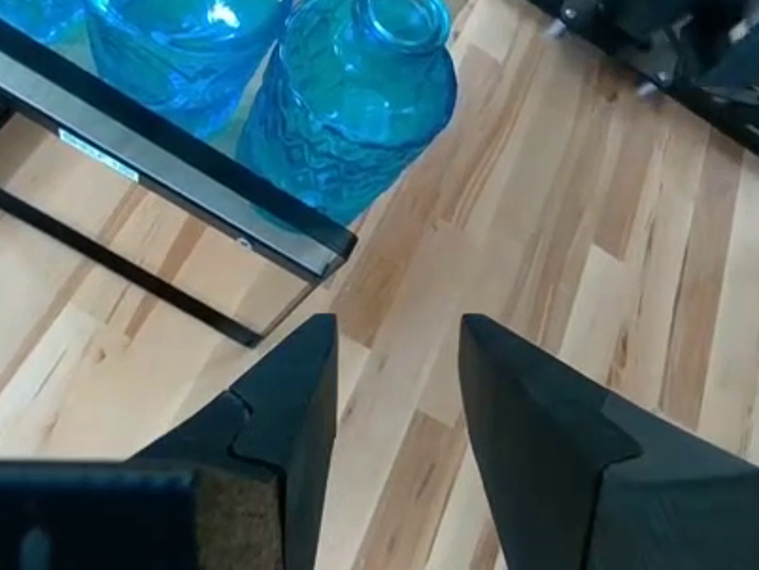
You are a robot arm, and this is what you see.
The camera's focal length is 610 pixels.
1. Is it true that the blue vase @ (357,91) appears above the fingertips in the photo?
yes
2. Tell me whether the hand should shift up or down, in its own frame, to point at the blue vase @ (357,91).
up
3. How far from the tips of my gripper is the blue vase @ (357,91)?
0.098 m
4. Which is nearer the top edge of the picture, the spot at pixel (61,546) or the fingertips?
the fingertips
